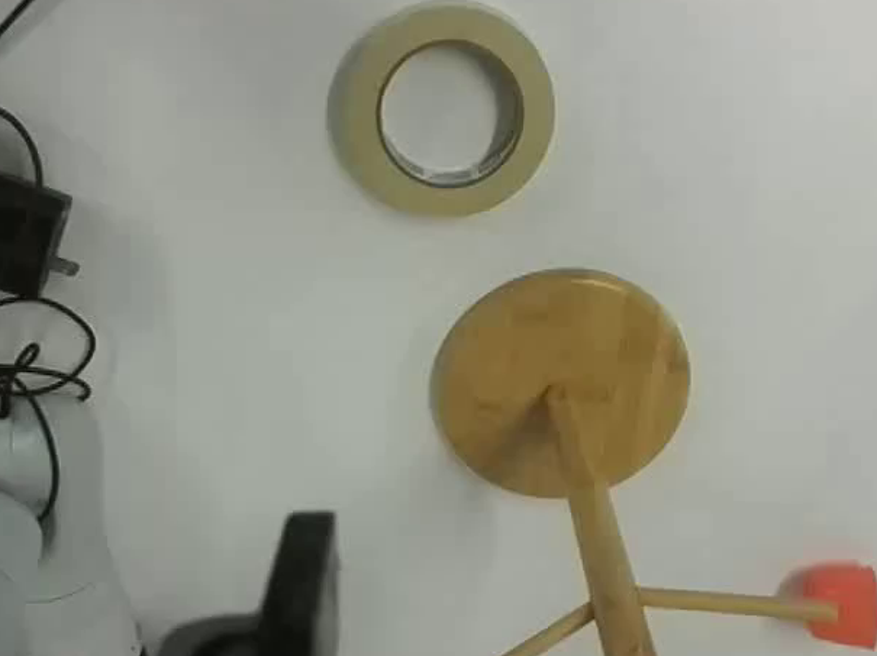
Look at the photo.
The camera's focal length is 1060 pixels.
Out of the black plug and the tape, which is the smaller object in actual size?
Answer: the black plug
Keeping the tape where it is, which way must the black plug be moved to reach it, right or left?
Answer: right
